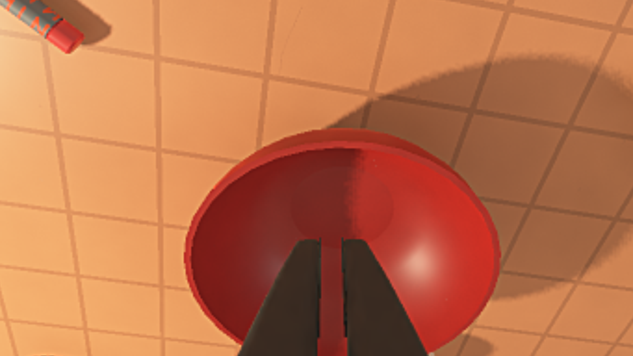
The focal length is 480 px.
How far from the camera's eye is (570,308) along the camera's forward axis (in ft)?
1.01

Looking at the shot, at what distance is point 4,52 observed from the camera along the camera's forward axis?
22.7 cm

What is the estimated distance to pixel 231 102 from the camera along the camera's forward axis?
23.6 cm

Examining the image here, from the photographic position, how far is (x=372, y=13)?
20.7cm

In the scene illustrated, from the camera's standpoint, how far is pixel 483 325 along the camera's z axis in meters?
0.32

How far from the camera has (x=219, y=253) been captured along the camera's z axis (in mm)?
250

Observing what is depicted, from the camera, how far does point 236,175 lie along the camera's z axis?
0.639ft

